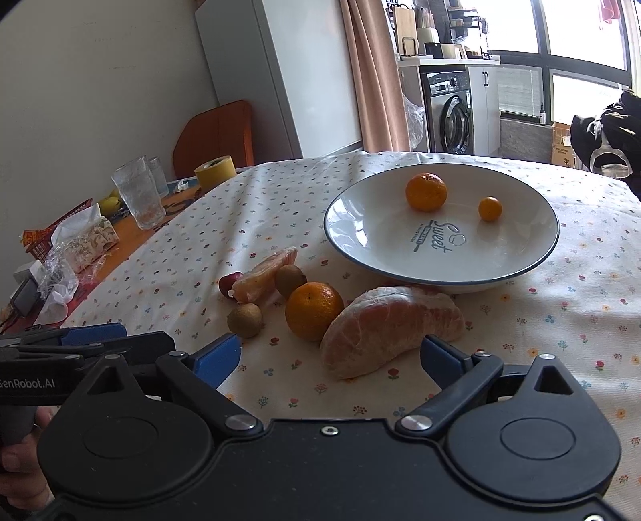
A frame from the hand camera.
- In terms of distance from the camera, does point (554, 379) exceed point (319, 338)?
- no
- Which one's nearer, point (529, 323) or point (313, 253)?
- point (529, 323)
- Tell me if point (218, 192) is nearer to the camera than 1000 millimeters.
- yes
- Which would the camera see as farther away: point (402, 263) or point (381, 379)?
- point (402, 263)
